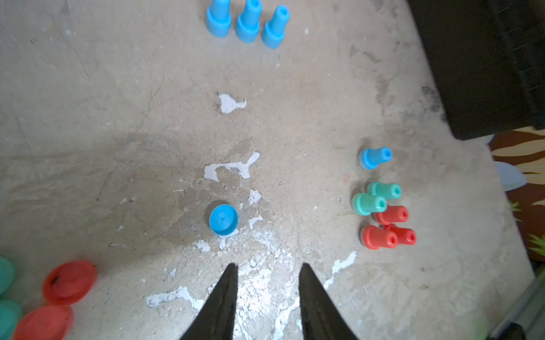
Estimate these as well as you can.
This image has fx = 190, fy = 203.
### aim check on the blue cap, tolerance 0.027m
no

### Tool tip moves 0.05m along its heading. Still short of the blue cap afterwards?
yes

